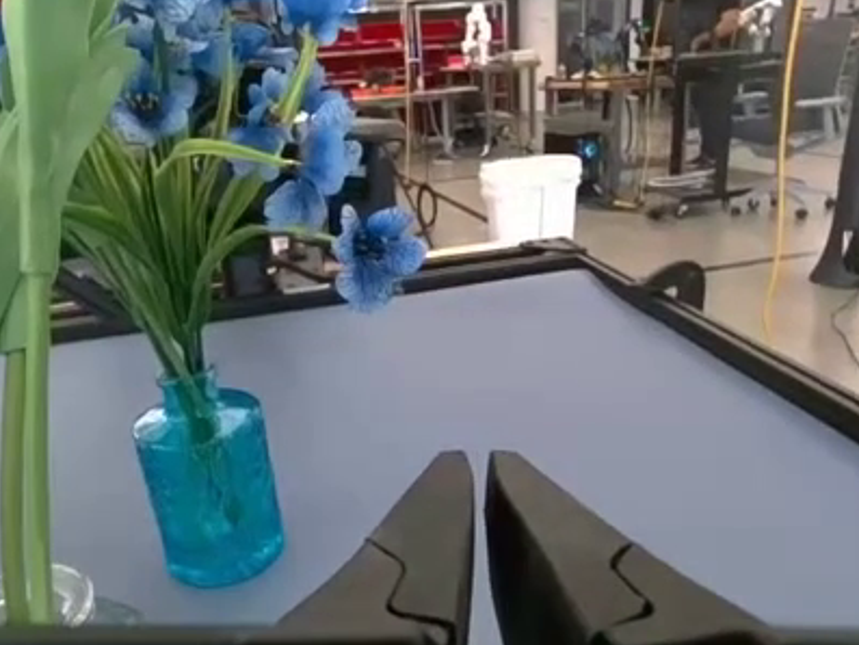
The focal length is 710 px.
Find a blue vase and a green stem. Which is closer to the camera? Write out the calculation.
Blue vase: at (200, 436), depth ≈ 33.1 cm
Green stem: at (11, 401), depth ≈ 16.2 cm
Comparison: 16.2 < 33.1
Closer: green stem
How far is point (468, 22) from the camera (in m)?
4.405
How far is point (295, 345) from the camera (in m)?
0.643
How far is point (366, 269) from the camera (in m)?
0.198
